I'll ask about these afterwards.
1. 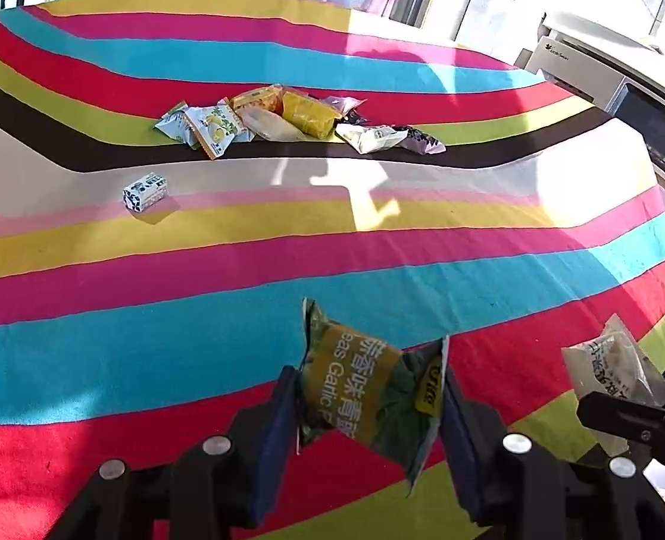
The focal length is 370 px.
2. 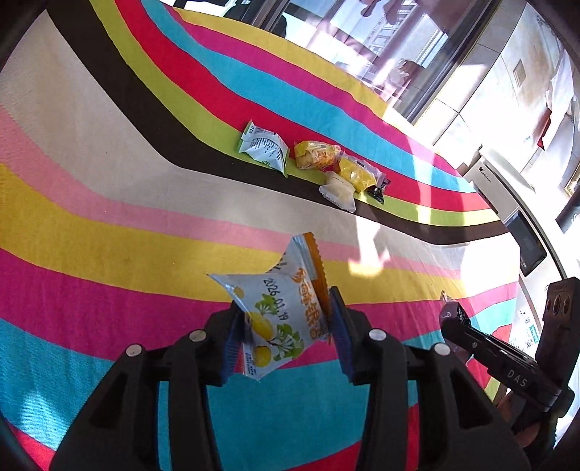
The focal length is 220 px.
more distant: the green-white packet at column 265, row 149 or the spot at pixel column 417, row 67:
spot at pixel column 417, row 67
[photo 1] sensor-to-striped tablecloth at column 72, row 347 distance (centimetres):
15.7
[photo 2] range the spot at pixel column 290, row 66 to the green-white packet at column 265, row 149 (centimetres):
18.1
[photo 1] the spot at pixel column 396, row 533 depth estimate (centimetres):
12.5
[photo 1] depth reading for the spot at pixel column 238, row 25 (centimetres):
39.8
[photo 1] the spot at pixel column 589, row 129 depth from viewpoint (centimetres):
43.9
